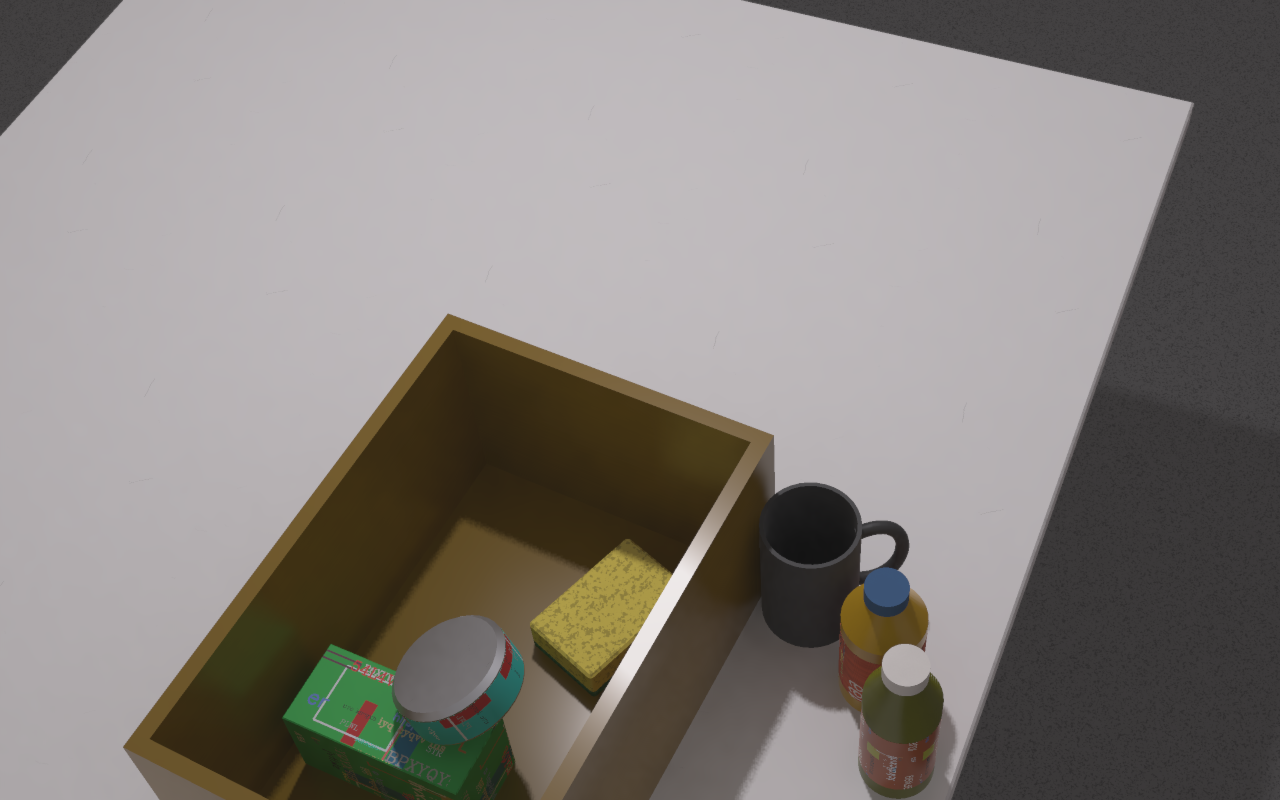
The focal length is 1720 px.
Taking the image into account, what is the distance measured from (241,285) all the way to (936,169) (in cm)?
62.2

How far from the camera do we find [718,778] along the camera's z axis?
1.194 metres

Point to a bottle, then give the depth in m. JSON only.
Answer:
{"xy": [877, 627], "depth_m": 1.137}

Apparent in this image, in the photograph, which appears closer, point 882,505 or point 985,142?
point 882,505

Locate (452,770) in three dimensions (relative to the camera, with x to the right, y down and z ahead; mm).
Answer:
(-123, 243, 1132)

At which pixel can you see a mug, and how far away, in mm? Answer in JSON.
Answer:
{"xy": [813, 539], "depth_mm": 1259}

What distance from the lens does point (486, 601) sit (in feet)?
4.236

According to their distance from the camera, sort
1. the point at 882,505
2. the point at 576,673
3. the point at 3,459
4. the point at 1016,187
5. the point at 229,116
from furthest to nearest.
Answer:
1. the point at 229,116
2. the point at 1016,187
3. the point at 3,459
4. the point at 882,505
5. the point at 576,673

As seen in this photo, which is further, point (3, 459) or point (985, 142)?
point (985, 142)

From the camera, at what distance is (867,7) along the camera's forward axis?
2624 mm

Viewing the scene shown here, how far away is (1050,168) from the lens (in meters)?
1.522

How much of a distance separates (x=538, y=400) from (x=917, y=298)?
0.371 m

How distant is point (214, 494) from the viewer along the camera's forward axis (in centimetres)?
137.3

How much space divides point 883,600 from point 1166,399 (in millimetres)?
1138

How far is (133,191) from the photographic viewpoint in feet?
5.214

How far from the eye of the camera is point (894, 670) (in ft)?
3.536

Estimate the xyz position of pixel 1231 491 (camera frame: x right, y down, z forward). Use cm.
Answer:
(70.5, 10.9, 205.2)

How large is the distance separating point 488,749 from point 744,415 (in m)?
0.370

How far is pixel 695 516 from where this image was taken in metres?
1.269
